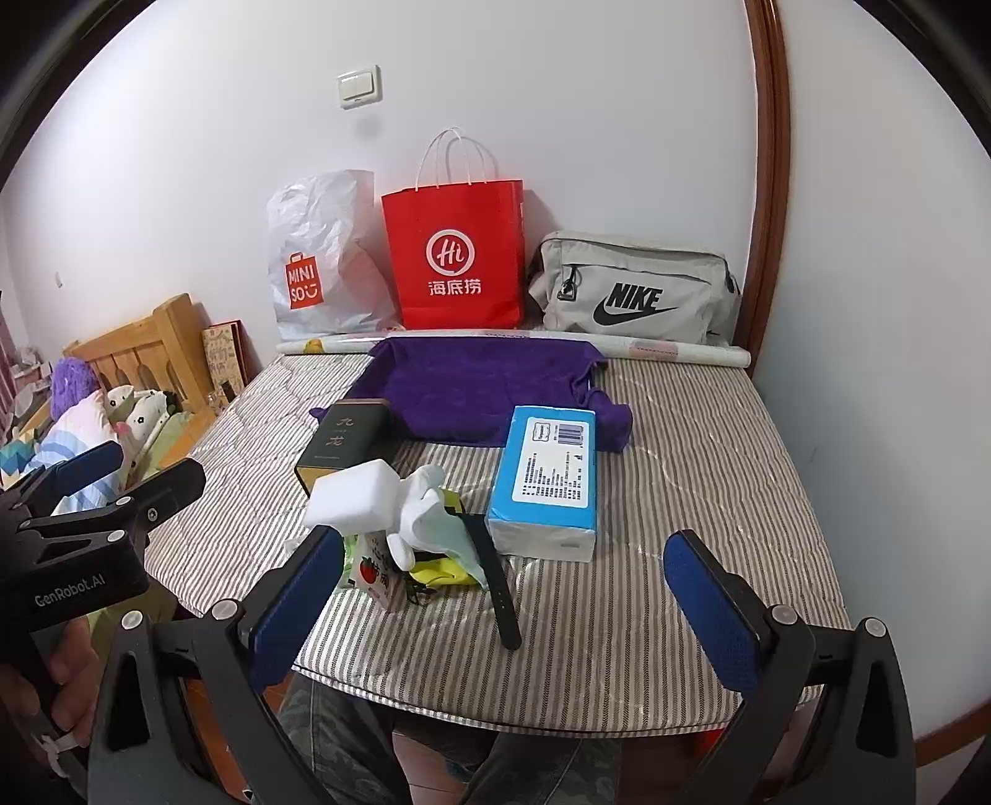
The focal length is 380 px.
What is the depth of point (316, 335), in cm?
66.5
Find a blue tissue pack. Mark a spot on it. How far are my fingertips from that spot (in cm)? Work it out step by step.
Where the fingertips would meet: at (506, 526), depth ≈ 12.9 cm
Blue tissue pack: at (542, 509), depth ≈ 30.8 cm
Forward = object depth - fingertip depth = 30.8 - 12.9 = 17.9 cm
Right of the fingertips ≈ 3.1 cm
Down from the fingertips ≈ 3.6 cm
Total distance = √(forward² + right² + down²) = √(17.9² + 3.1² + 3.6²) = 18.5 cm
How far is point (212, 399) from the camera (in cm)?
81.3
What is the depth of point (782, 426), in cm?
60.4
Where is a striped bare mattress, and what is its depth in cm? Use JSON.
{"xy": [611, 658], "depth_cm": 25.6}
